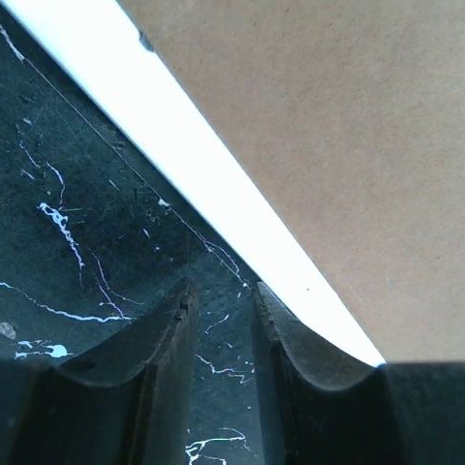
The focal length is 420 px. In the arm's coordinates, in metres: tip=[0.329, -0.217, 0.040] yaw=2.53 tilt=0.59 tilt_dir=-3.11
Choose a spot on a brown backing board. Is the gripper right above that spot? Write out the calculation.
Brown backing board: at (428, 125)
Going straight down, the gripper lands at: (197, 257)
Offset right in the image ≈ 0.114 m
Offset up in the image ≈ 0.038 m
Image right, in the arm's axes = (cos(yaw), sin(yaw)) = (cos(2.53), sin(2.53)) = (-0.819, 0.574)
Image up, in the arm's axes = (-sin(yaw), cos(yaw)) = (-0.574, -0.819)
Move = offset right * image right + offset up * image up = 0.114 * (-0.819, 0.574) + 0.038 * (-0.574, -0.819) = (-0.115, 0.034) m
New position = tip + move = (0.329, -0.217) + (-0.115, 0.034) = (0.214, -0.183) m
Distance to move = sqrt((-0.115)^2 + 0.034^2) = 0.120 m
Lined up (within 0.02 m)? 0.120 >= 0.02, so no
